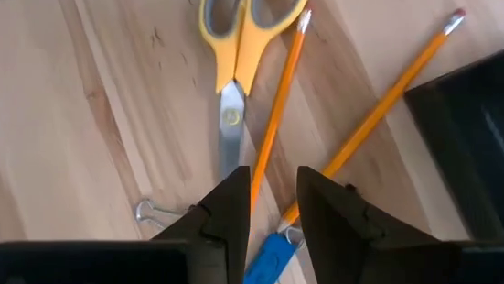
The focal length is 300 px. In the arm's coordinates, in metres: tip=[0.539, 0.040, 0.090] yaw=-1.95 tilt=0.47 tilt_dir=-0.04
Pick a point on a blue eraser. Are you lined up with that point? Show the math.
Blue eraser: pixel (270, 258)
Where the gripper would land: (287, 165)
Gap right in the image ≈ -0.011 m
Gap up in the image ≈ -0.058 m
Image right, in the arm's axes = (cos(yaw), sin(yaw)) = (cos(-1.95), sin(-1.95)) = (-0.370, -0.929)
Image up, in the arm's axes = (-sin(yaw), cos(yaw)) = (0.929, -0.370)
Move = gap right × image right + gap up × image up = -0.011 × (-0.370, -0.929) + (-0.058) × (0.929, -0.370) = (-0.050, 0.032) m
Goal = tip + move = (0.539, 0.040) + (-0.050, 0.032) = (0.489, 0.072) m
Length of the move = √((-0.050)² + 0.032²) = 0.059 m
Lined up (within 0.02 m)? 0.059 ≥ 0.02, so no
